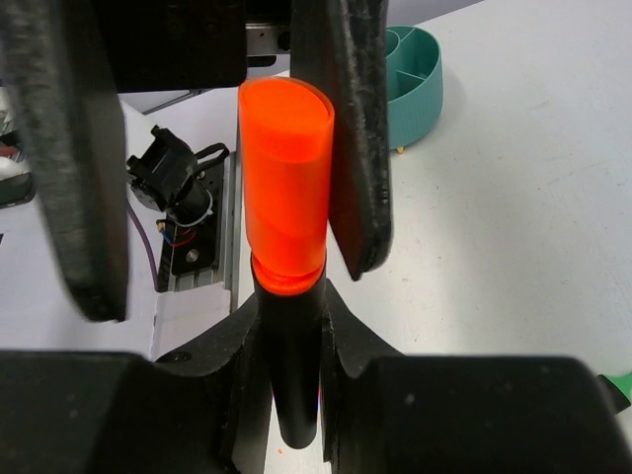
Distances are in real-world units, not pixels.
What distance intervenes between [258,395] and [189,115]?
73.2 cm

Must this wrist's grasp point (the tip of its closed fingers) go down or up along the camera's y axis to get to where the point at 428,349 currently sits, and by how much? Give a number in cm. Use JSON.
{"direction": "down", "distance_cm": 8.8}

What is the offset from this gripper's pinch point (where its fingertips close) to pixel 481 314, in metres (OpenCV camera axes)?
(0.168, 0.054, 0.228)

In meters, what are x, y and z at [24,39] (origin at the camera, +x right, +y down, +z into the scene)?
(-0.040, -0.028, 0.053)

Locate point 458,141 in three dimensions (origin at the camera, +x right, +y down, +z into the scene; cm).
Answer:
(18.1, -12.9, 49.1)

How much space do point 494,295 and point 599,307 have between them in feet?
0.290

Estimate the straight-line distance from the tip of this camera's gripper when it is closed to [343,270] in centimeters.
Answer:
30.7

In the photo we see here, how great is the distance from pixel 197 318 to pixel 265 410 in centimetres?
41.8

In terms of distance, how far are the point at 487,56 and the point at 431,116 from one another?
0.170 m

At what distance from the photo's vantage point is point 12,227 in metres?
0.736

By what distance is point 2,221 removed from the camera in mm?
758

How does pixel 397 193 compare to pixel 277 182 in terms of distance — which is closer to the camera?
pixel 277 182

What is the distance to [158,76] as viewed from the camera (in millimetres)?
116

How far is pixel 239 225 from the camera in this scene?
1.791ft

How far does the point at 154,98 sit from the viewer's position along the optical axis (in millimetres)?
764

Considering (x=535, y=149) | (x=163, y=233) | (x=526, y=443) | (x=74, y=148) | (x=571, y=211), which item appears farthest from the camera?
(x=163, y=233)

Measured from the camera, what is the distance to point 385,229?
65 millimetres

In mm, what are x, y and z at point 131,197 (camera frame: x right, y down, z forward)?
(-315, -78, 656)

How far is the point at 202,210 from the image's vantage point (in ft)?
1.795

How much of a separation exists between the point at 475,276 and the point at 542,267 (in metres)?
0.064

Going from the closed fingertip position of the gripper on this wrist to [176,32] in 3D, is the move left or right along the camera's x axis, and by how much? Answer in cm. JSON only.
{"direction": "left", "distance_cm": 3.3}

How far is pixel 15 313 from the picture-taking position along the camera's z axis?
0.610 meters

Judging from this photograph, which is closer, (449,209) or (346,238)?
(346,238)

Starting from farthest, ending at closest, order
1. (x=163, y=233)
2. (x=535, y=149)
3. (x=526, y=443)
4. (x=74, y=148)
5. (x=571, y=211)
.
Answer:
(x=163, y=233) > (x=535, y=149) > (x=571, y=211) > (x=74, y=148) > (x=526, y=443)

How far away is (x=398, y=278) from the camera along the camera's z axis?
42.6 cm

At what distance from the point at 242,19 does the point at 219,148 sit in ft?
1.791

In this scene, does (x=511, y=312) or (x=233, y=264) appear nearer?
(x=511, y=312)
